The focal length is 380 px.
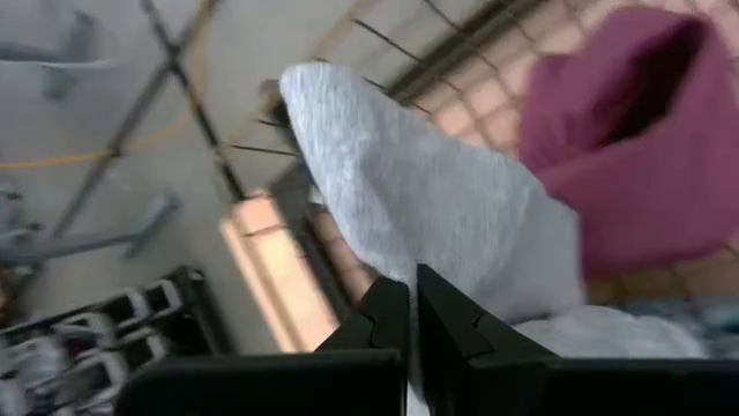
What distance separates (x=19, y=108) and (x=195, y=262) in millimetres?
2042

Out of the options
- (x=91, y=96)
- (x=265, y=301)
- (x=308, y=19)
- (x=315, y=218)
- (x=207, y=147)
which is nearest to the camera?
(x=315, y=218)

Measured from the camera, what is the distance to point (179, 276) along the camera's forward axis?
1.799m

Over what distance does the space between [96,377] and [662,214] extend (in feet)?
6.214

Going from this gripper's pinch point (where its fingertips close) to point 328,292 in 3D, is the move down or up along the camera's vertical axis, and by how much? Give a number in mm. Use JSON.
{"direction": "down", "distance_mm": 55}

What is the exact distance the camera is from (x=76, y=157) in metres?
2.290

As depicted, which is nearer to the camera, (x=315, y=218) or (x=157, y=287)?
(x=315, y=218)

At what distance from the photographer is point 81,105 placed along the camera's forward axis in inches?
86.28

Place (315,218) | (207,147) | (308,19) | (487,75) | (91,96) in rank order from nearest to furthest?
(487,75) → (315,218) → (308,19) → (207,147) → (91,96)

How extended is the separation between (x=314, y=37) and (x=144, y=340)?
4.716 feet

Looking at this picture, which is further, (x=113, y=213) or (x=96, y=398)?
(x=113, y=213)

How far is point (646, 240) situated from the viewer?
0.666 feet

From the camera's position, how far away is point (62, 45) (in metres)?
2.054

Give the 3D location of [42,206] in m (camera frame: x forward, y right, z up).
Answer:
(2.721, -2.433, 0.039)

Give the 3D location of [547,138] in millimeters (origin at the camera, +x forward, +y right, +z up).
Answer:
(223, 105, 44)

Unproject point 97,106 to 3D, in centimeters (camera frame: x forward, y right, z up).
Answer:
(210.5, -156.6, 59.6)

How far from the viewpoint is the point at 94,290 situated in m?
2.524

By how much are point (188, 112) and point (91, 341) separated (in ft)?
3.418

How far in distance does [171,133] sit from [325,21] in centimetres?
99.4

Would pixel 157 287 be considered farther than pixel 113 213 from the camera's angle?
No

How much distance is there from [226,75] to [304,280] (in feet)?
4.803

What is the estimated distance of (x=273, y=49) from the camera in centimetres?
142.0

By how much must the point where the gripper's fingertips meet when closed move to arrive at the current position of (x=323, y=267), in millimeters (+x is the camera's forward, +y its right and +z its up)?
(232, -55, -32)

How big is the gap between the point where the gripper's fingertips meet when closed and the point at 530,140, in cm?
16.6

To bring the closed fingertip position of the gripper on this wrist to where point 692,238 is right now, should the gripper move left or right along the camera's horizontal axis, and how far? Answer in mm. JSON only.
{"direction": "right", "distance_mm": 158}

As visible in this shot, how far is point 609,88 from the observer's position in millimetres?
194

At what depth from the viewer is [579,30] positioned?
9.17 inches
